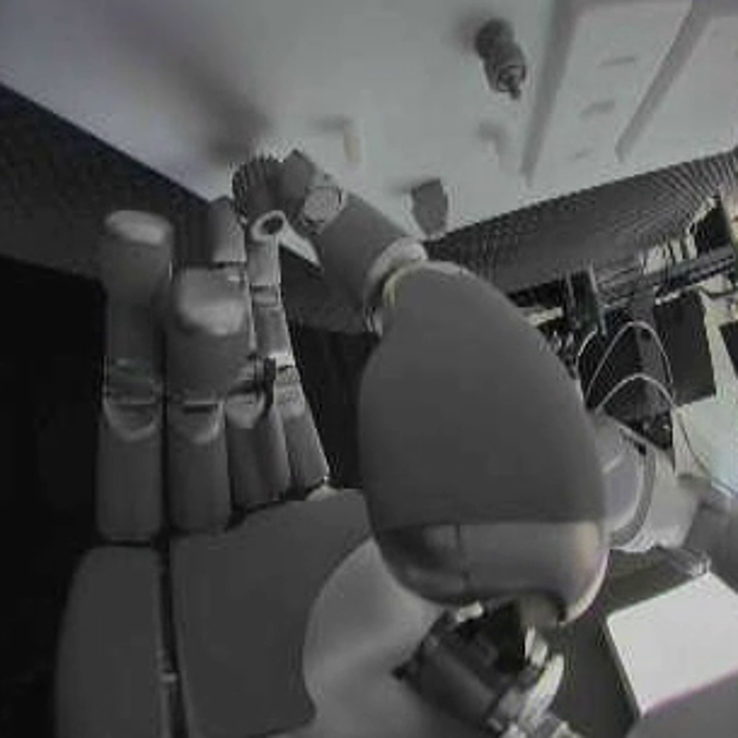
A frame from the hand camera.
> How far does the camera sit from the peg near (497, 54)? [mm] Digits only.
77
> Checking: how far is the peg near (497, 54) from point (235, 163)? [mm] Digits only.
106
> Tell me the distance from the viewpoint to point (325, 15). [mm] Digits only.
67
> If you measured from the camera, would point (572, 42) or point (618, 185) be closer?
point (572, 42)
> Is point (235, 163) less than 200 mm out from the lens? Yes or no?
yes
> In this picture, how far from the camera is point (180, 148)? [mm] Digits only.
99
